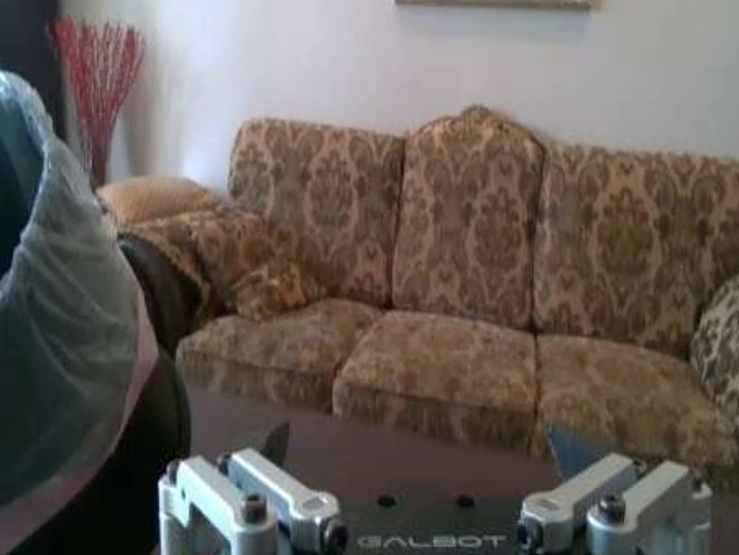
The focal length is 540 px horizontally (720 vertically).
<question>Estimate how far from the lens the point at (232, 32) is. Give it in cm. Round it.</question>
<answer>253 centimetres</answer>
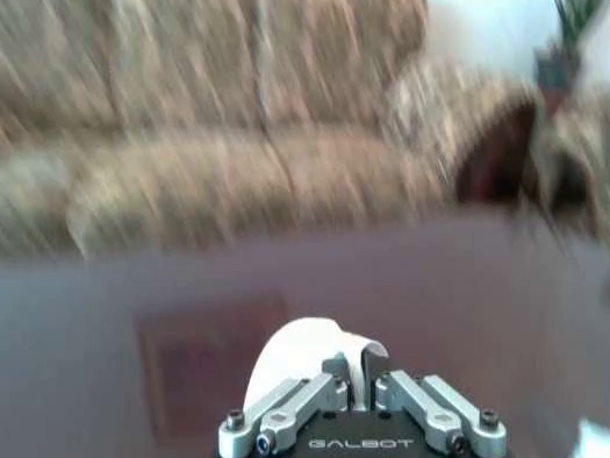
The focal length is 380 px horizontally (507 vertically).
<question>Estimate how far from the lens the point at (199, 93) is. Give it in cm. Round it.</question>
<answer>151 centimetres</answer>
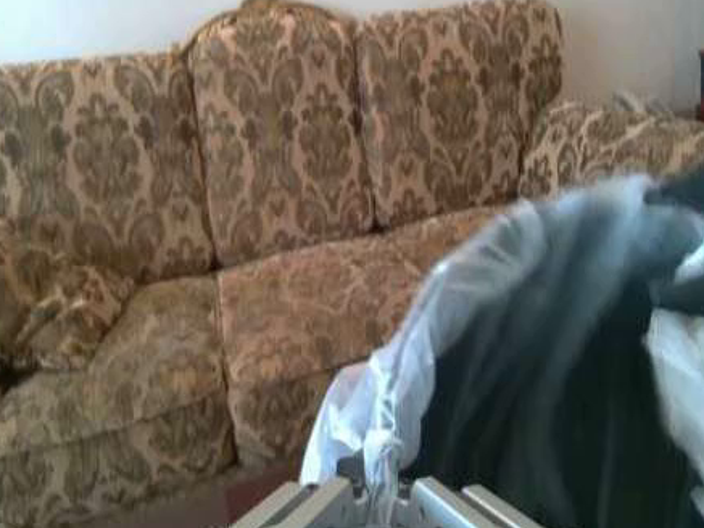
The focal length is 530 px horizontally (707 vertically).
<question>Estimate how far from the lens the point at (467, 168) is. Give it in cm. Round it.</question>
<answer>181 centimetres</answer>
